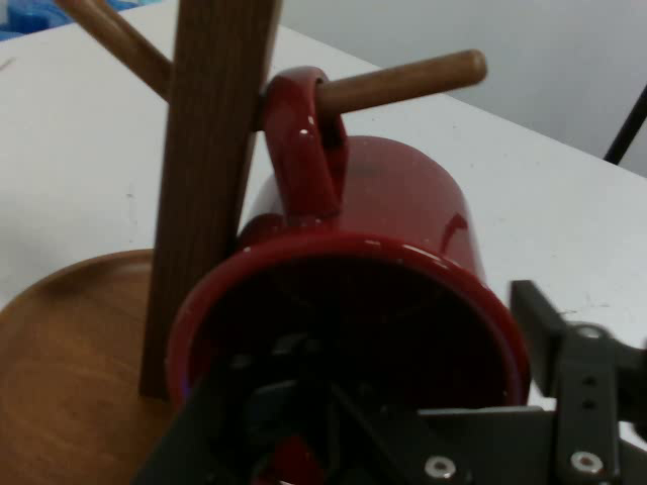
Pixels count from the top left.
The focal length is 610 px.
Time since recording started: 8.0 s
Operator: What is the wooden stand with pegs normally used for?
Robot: It is normally used for hanging mugs by their handles.
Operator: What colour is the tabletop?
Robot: The tabletop is white.
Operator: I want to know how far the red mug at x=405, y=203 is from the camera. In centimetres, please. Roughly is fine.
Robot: 17
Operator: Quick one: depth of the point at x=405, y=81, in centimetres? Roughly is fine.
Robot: 16
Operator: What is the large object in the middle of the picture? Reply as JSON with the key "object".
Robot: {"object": "mug"}
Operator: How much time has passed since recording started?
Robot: 8.0 seconds
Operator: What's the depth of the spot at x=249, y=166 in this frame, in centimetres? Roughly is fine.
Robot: 19
